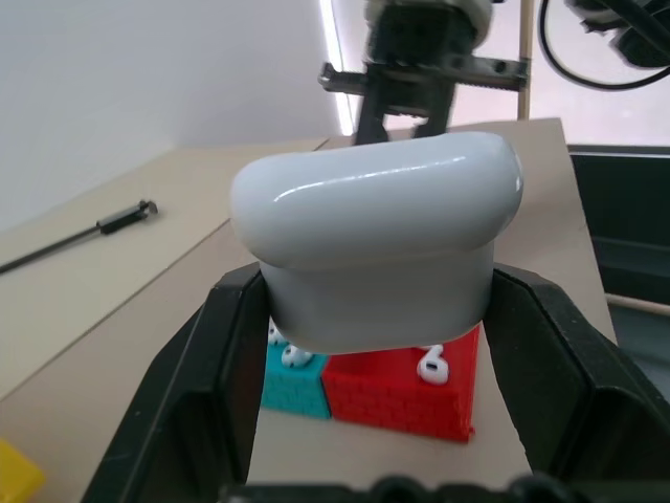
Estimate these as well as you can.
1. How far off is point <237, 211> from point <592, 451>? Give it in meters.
0.070 meters.
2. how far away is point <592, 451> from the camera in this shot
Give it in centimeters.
6.3 centimeters.
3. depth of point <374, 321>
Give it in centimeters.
8.9 centimeters.
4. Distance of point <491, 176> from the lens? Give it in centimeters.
6.9 centimeters.
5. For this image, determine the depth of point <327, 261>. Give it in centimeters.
7.4 centimeters.
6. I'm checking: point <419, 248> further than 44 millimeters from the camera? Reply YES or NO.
YES.
